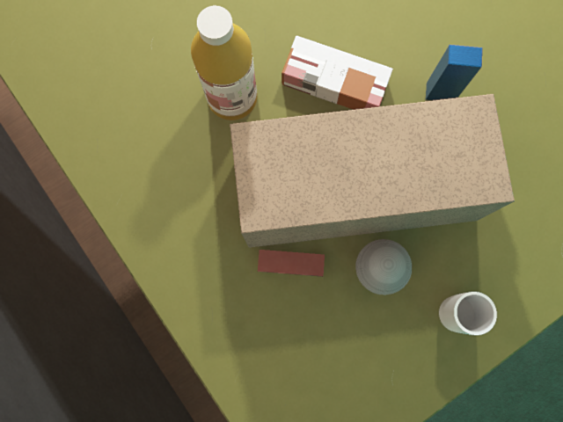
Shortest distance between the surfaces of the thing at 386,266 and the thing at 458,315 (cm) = 5
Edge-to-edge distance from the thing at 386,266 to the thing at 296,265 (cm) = 3
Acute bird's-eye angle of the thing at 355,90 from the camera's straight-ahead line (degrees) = 68
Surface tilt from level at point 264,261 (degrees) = 0
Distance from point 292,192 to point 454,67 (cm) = 21
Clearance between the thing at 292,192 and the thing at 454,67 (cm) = 3
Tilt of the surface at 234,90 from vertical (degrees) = 0
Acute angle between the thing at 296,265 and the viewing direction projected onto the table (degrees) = 83
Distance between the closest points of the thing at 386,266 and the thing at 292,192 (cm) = 1
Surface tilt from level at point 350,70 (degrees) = 0
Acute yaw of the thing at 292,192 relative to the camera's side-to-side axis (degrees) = 7
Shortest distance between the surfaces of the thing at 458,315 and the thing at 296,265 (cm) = 13
